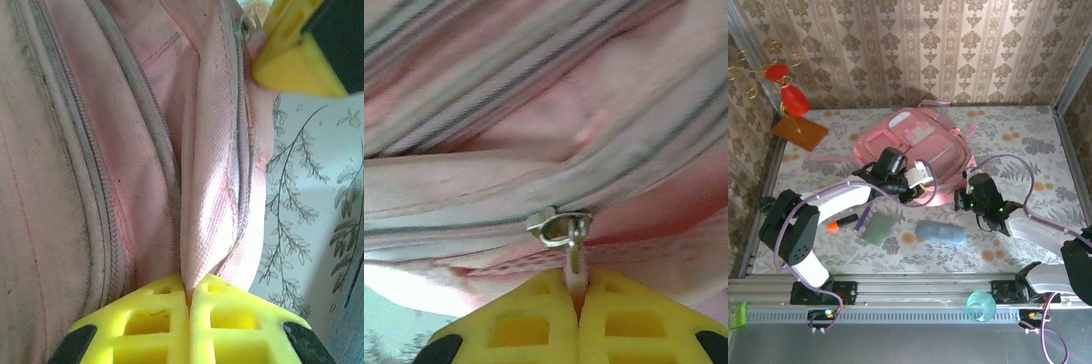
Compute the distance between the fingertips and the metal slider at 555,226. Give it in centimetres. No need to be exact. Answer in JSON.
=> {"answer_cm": 2}
